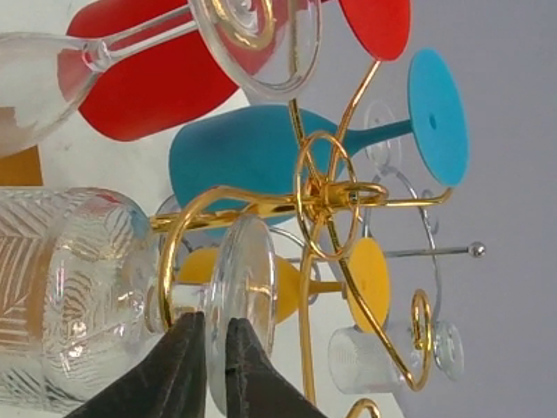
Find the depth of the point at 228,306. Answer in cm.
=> 15.1 cm
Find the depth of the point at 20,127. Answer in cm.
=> 27.3 cm
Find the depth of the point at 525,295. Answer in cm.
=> 82.4 cm
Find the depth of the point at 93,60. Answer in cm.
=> 23.7 cm
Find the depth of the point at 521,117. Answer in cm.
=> 67.9 cm
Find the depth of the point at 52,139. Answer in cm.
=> 52.9 cm
